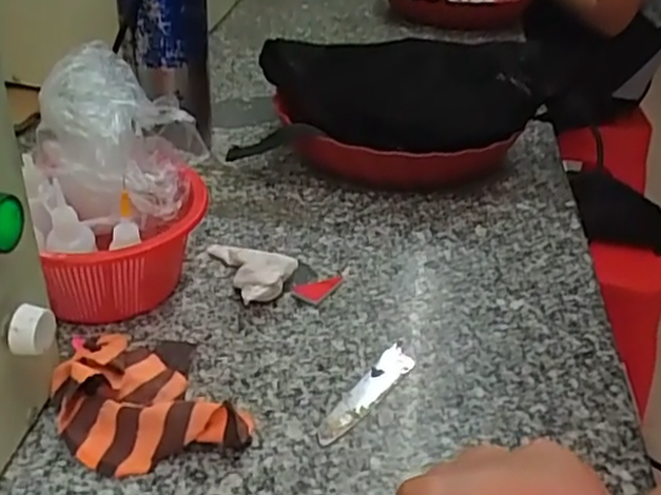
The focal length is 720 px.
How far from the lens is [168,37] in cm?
63.4

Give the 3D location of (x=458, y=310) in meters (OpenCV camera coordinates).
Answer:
(0.093, 0.046, 0.527)

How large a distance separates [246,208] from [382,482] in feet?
1.003

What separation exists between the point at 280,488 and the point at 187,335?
14.0 centimetres

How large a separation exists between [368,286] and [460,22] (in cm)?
69.6

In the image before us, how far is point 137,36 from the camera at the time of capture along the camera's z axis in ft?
2.077

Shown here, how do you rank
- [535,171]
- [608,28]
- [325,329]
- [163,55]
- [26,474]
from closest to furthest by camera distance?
1. [26,474]
2. [325,329]
3. [163,55]
4. [535,171]
5. [608,28]

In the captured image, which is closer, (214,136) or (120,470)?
(120,470)

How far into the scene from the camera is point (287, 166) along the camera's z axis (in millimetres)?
700

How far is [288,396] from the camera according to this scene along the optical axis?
1.456 feet

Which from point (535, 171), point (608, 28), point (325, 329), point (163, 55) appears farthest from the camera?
point (608, 28)

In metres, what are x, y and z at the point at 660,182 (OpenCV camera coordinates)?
(0.679, -0.133, 1.499)

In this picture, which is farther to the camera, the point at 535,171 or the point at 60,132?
the point at 535,171

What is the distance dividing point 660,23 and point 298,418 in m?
1.234

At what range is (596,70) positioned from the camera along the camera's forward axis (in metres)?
1.324

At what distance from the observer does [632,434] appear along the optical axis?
43.3cm

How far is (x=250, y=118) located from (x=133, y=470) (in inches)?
19.34

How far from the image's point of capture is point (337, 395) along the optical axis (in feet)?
1.463

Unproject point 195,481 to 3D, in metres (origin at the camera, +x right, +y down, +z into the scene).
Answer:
(-0.073, 0.127, 0.385)

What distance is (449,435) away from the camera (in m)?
0.425

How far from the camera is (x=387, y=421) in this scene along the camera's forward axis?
0.432 metres

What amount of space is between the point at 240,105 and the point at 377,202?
0.864ft

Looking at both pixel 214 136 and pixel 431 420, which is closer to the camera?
pixel 431 420
